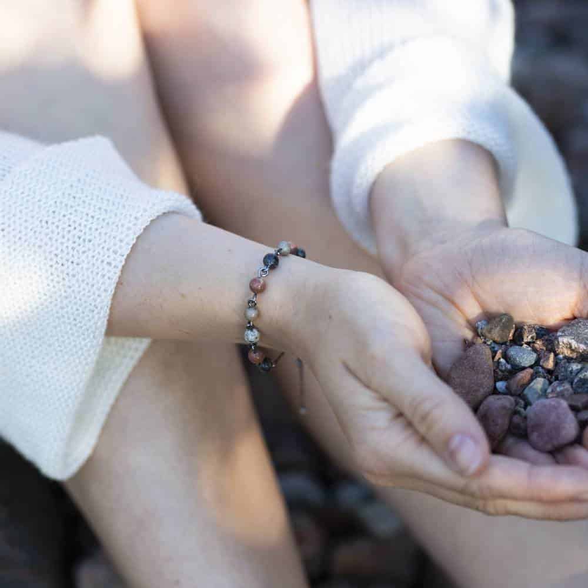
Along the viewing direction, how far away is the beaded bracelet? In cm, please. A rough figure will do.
approximately 47 centimeters
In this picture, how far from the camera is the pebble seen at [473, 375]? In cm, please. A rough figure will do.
approximately 46 centimeters
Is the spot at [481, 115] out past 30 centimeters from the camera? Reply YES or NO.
YES
